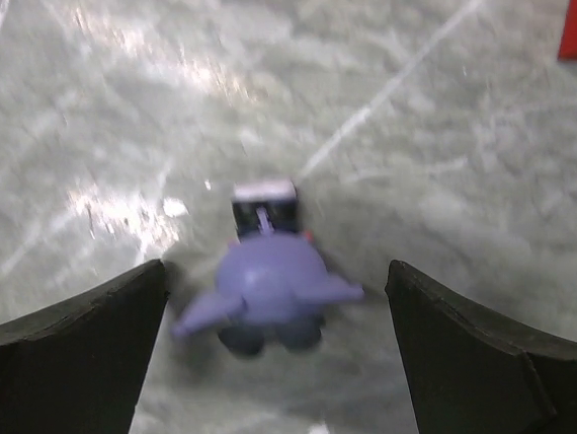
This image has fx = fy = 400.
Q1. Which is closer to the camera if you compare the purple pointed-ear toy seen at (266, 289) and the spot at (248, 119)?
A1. The purple pointed-ear toy seen at (266, 289)

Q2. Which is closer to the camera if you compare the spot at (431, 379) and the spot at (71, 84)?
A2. The spot at (431, 379)

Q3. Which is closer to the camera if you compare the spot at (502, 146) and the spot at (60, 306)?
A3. The spot at (60, 306)

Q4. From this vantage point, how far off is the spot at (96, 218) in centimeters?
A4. 15.1 centimeters

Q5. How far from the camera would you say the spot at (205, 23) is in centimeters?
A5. 14.3 centimeters

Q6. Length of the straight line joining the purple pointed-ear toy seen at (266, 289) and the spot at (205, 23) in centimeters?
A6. 9.7 centimeters

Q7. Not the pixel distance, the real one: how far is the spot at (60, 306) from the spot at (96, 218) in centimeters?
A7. 6.1 centimeters

